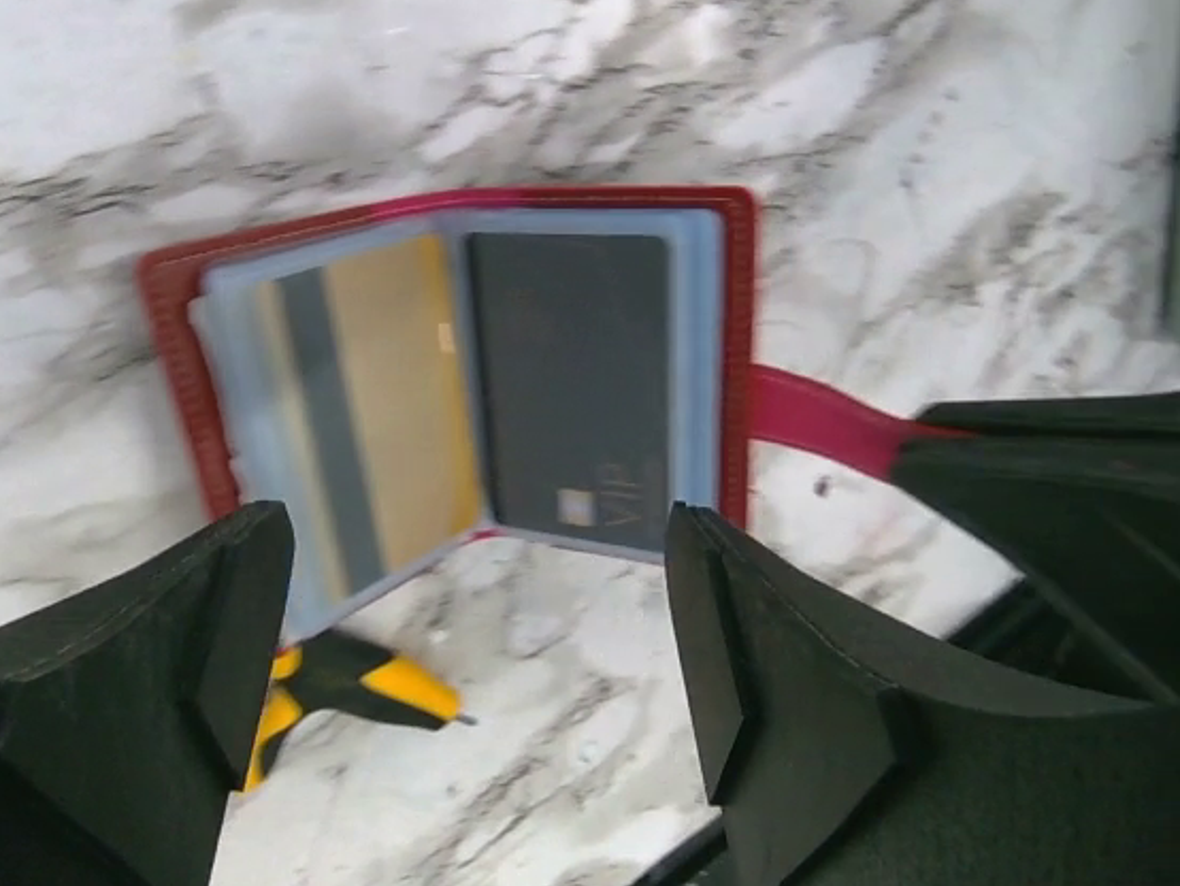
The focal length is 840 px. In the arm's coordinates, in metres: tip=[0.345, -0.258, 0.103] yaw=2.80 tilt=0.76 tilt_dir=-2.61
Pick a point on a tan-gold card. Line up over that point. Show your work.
Tan-gold card: at (390, 412)
Going straight down, the gripper lands at: (340, 421)
Offset right in the picture ≈ 0.014 m
Offset up in the picture ≈ 0.000 m
Picture right, in the arm's axes = (cos(yaw), sin(yaw)) = (cos(2.80), sin(2.80)) = (-0.942, 0.335)
Picture up, in the arm's axes = (-sin(yaw), cos(yaw)) = (-0.335, -0.942)
Move = offset right * picture right + offset up * picture up = 0.014 * (-0.942, 0.335) + 0.000 * (-0.335, -0.942) = (-0.013, 0.005) m
Target = tip + move = (0.345, -0.258) + (-0.013, 0.005) = (0.332, -0.253) m
Distance to move = sqrt((-0.013)^2 + 0.005^2) = 0.014 m
Lined up before the move (within 0.02 m)? 0.014 < 0.02, so yes
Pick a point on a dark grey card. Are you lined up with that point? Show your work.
Dark grey card: at (571, 378)
Going straight down, the gripper lands at: (340, 421)
Offset right in the picture ≈ 0.053 m
Offset up in the picture ≈ 0.008 m
Picture right, in the arm's axes = (cos(yaw), sin(yaw)) = (cos(2.80), sin(2.80)) = (-0.942, 0.335)
Picture up, in the arm's axes = (-sin(yaw), cos(yaw)) = (-0.335, -0.942)
Move = offset right * picture right + offset up * picture up = 0.053 * (-0.942, 0.335) + 0.008 * (-0.335, -0.942) = (-0.053, 0.010) m
Target = tip + move = (0.345, -0.258) + (-0.053, 0.010) = (0.292, -0.248) m
Distance to move = sqrt((-0.053)^2 + 0.010^2) = 0.054 m
Lined up (within 0.02 m)? 0.054 >= 0.02, so no
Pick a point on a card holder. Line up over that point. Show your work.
Card holder: at (697, 369)
Going straight down, the gripper lands at: (340, 421)
Offset right in the picture ≈ 0.069 m
Offset up in the picture ≈ 0.015 m
Picture right, in the arm's axes = (cos(yaw), sin(yaw)) = (cos(2.80), sin(2.80)) = (-0.942, 0.335)
Picture up, in the arm's axes = (-sin(yaw), cos(yaw)) = (-0.335, -0.942)
Move = offset right * picture right + offset up * picture up = 0.069 * (-0.942, 0.335) + 0.015 * (-0.335, -0.942) = (-0.070, 0.009) m
Target = tip + move = (0.345, -0.258) + (-0.070, 0.009) = (0.275, -0.249) m
Distance to move = sqrt((-0.070)^2 + 0.009^2) = 0.071 m
Lined up before the move (within 0.02 m)? 0.071 >= 0.02, so no
